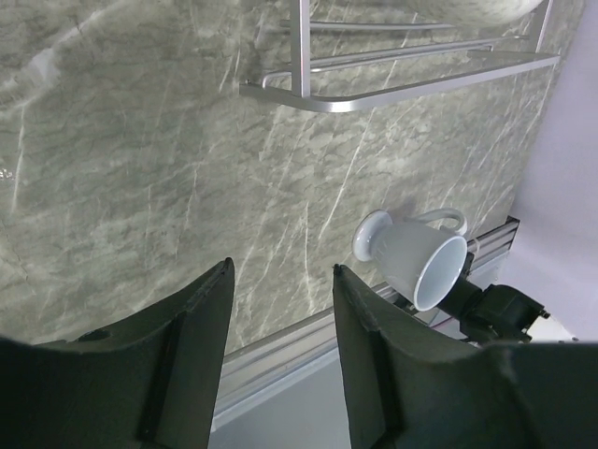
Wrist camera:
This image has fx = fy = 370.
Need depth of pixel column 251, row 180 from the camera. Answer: Pixel column 251, row 180 is at a depth of 296 mm.
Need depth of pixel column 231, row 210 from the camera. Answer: Pixel column 231, row 210 is at a depth of 296 mm.
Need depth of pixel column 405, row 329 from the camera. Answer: Pixel column 405, row 329 is at a depth of 81 mm.
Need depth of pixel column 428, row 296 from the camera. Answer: Pixel column 428, row 296 is at a depth of 387 mm.
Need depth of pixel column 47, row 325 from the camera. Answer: Pixel column 47, row 325 is at a depth of 241 mm.
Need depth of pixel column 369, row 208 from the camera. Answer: Pixel column 369, row 208 is at a depth of 412 mm.
